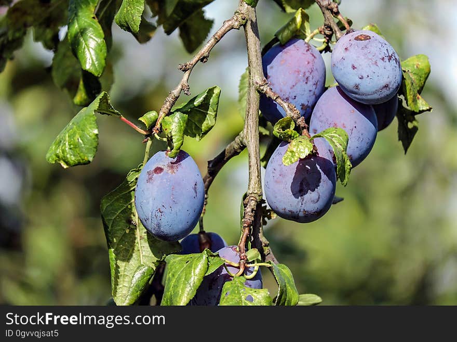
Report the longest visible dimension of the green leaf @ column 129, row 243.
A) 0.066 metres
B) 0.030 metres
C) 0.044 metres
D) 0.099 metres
A
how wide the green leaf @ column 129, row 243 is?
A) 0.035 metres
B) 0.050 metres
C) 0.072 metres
A
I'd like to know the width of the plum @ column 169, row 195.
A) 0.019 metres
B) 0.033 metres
B
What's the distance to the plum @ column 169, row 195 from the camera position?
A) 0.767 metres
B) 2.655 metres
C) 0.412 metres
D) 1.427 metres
C
